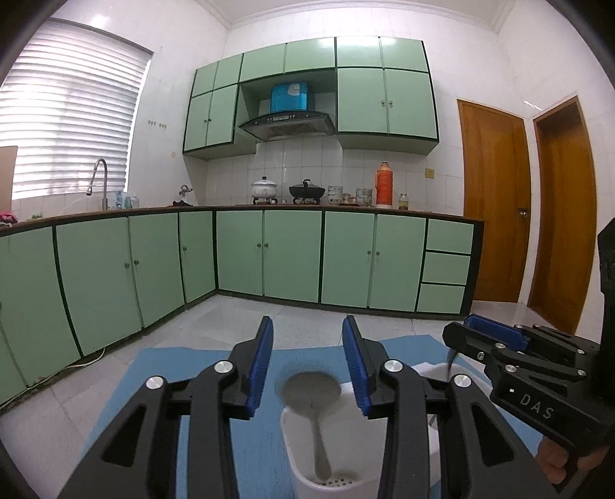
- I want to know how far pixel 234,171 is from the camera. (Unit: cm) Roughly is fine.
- 230 centimeters
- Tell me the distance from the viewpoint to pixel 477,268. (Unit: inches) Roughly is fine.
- 55 inches
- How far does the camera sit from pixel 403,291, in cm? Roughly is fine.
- 159 centimeters
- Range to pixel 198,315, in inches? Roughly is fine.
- 62 inches
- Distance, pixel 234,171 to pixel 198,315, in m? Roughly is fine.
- 1.54 meters
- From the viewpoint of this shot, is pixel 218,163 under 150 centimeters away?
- no
